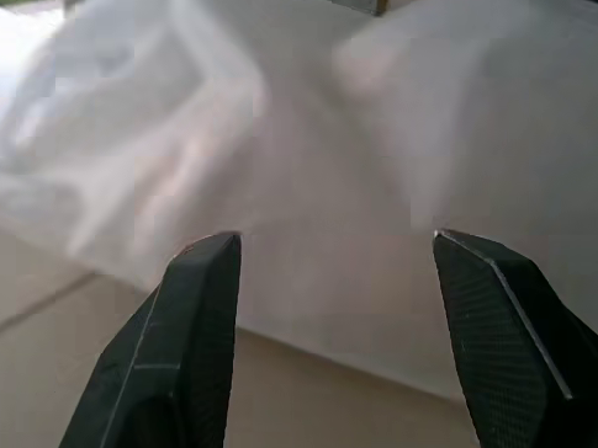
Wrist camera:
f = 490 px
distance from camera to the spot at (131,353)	0.063 meters
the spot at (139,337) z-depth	0.065 meters
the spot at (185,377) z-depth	0.060 meters
